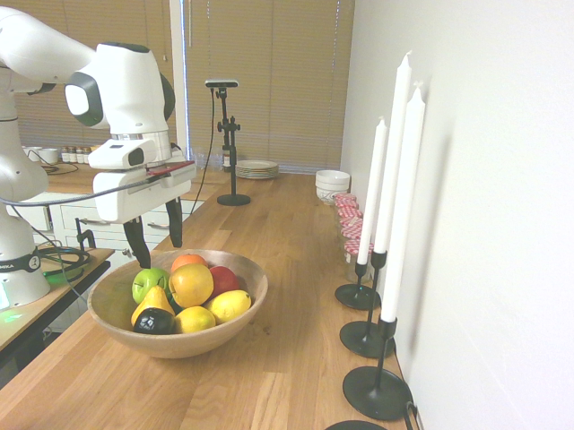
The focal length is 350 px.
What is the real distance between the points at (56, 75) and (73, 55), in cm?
5.1
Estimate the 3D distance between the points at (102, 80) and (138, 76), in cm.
5.4
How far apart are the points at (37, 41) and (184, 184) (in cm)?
36.6
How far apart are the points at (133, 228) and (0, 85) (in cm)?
52.2
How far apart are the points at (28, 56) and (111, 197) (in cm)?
37.2
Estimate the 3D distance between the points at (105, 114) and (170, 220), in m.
0.211
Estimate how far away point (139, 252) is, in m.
0.578
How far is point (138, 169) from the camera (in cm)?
52.7
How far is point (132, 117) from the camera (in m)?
0.519
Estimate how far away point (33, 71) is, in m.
0.656
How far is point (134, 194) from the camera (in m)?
0.536
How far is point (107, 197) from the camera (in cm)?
50.0
